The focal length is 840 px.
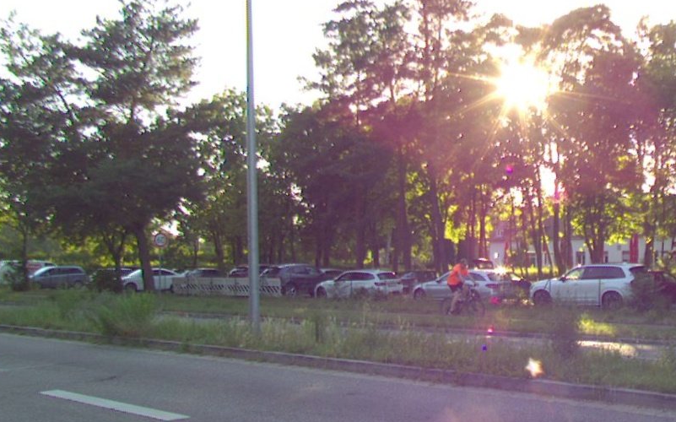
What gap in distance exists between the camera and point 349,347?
1272 cm

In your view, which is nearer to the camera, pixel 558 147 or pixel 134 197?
pixel 134 197

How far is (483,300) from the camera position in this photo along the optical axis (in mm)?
31986

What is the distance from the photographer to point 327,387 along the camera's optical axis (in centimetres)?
1008

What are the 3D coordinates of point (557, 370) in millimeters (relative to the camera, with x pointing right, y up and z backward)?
(2462, -1757, -9193)

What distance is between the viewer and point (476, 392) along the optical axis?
930 cm

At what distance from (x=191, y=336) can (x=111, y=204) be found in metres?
26.7

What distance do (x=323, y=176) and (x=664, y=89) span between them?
21608mm

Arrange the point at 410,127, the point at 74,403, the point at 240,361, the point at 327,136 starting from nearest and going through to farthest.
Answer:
1. the point at 74,403
2. the point at 240,361
3. the point at 410,127
4. the point at 327,136

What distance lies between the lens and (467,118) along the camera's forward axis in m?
47.2

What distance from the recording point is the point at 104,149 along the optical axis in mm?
41960

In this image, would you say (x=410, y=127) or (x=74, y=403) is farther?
(x=410, y=127)

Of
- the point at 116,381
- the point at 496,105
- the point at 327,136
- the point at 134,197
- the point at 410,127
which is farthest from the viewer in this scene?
the point at 327,136

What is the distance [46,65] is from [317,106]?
21.2 metres

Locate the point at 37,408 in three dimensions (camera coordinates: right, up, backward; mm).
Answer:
(-3087, -2024, -9430)

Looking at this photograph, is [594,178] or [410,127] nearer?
[594,178]

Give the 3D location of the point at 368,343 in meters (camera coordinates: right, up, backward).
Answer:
(0.46, -1.90, -12.44)

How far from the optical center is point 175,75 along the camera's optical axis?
43.5m

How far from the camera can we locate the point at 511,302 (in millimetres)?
30196

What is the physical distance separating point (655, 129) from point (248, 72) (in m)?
38.9

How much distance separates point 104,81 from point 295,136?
17958 millimetres

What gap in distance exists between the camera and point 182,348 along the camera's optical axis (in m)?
14.4

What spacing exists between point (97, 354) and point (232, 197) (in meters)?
48.3
